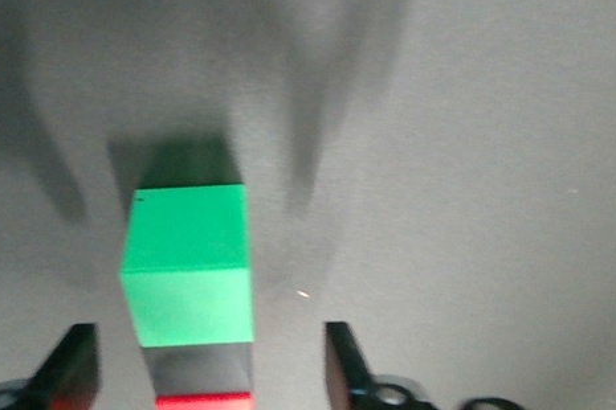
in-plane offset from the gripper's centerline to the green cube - left by 0.5 cm, then up by 4.1 cm
